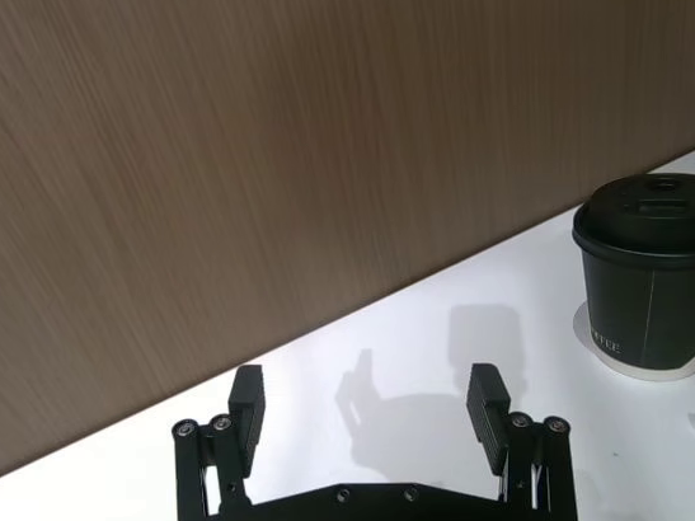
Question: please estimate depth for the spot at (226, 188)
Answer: 0.353 metres

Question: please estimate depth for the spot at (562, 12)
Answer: 0.431 metres

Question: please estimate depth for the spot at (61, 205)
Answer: 0.308 metres

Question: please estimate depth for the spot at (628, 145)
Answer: 0.530 metres

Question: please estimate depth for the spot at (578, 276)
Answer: 0.393 metres

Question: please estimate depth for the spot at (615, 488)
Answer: 0.232 metres

